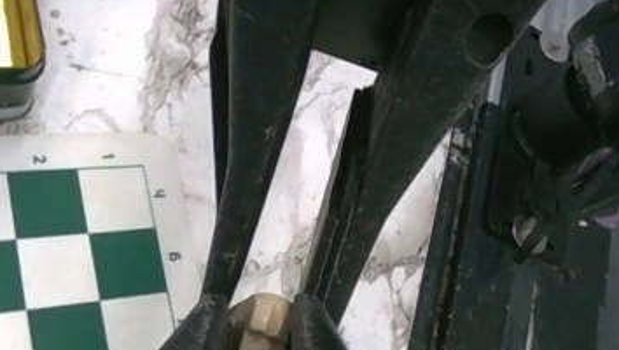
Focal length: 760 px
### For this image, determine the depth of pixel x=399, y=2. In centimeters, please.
16.6 centimeters

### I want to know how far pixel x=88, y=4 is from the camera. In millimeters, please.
457 millimeters

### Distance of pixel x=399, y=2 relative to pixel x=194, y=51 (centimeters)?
32.8 centimeters

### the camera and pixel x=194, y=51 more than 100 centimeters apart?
no

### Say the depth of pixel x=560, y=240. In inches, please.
21.7 inches

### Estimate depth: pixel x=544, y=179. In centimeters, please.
56.0 centimeters

